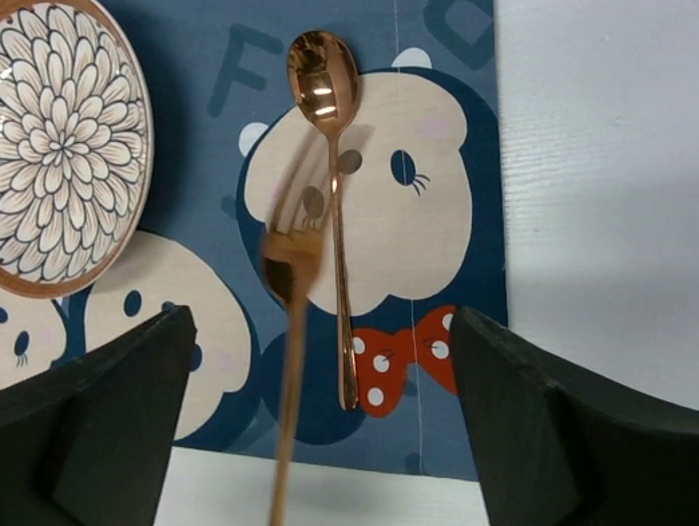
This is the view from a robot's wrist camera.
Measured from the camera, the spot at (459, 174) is 27.0 centimetres away.
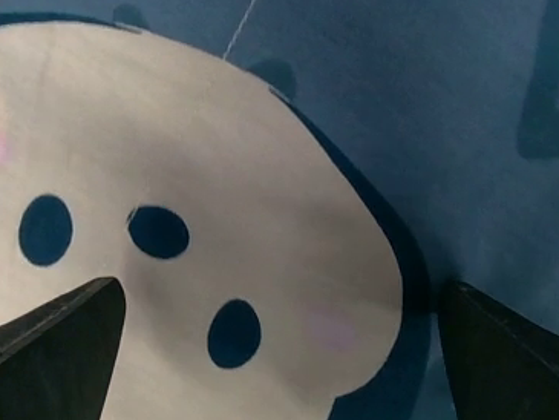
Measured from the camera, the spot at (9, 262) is 16.5 centimetres away.
